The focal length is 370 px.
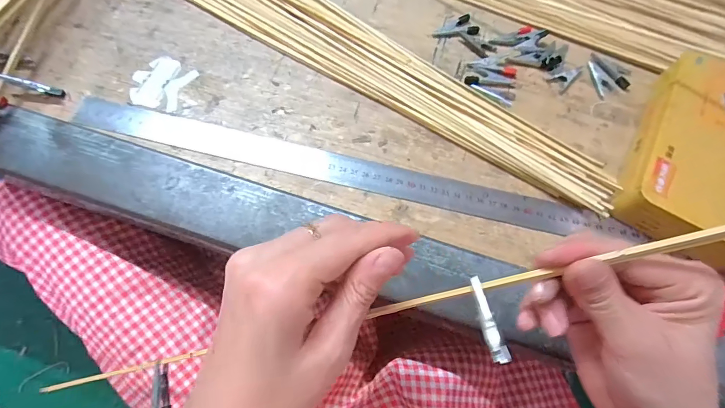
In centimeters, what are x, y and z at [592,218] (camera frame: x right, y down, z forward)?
(19.3, 1.2, 31.2)

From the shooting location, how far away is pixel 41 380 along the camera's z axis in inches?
32.82

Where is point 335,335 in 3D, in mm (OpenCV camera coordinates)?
(-12, 58, 164)

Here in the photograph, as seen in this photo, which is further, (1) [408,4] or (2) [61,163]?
(1) [408,4]

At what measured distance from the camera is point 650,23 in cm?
40.3

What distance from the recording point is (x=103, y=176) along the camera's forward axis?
1.007 ft

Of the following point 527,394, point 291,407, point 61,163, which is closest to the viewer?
point 291,407

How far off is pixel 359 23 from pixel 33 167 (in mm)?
318

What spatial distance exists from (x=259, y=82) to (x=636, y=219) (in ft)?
1.141

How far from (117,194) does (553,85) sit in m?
0.407

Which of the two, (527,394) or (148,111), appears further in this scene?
(527,394)

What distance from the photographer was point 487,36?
1.271ft

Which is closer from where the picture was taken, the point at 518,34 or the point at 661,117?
the point at 661,117

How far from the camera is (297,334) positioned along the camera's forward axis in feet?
0.506

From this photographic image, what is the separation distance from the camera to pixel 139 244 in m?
0.377

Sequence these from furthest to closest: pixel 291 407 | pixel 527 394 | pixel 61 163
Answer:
1. pixel 527 394
2. pixel 61 163
3. pixel 291 407

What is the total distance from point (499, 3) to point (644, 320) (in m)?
0.356

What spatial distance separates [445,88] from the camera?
1.153 ft

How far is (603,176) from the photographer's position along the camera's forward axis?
0.324m

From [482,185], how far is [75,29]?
0.421m

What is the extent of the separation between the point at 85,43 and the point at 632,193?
509mm

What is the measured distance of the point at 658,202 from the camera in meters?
0.277

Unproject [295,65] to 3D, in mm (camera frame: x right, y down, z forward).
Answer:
(-65, -134, 360)
